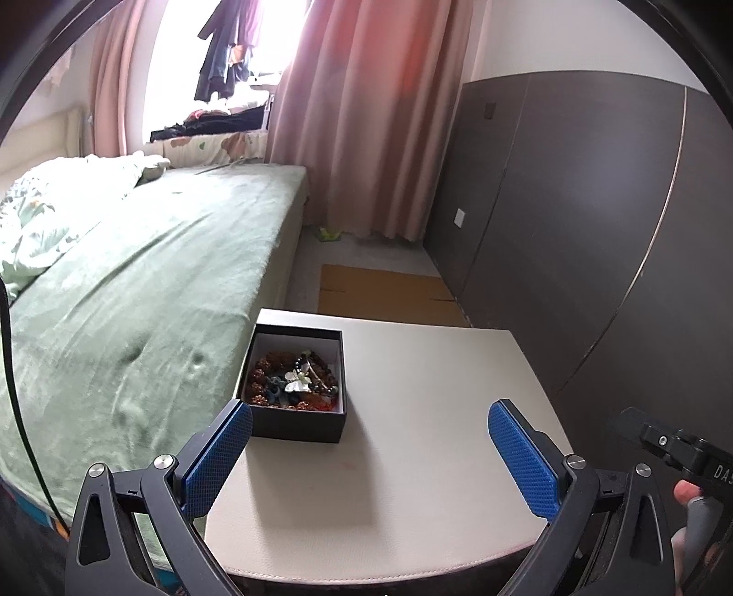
farthest of the small black box at <298, 420> and the dark wall panel at <573, 229> - the dark wall panel
the small black box at <298, 420> ↔ the dark wall panel at <573, 229> distance - 85.3 cm
true distance the pale square table at <435, 390> to the green cover at <138, 284> - 55.0 cm
depth of the green cover at <138, 284> - 39.9 cm
the pale square table at <435, 390> depth from viewpoint - 35.4 cm
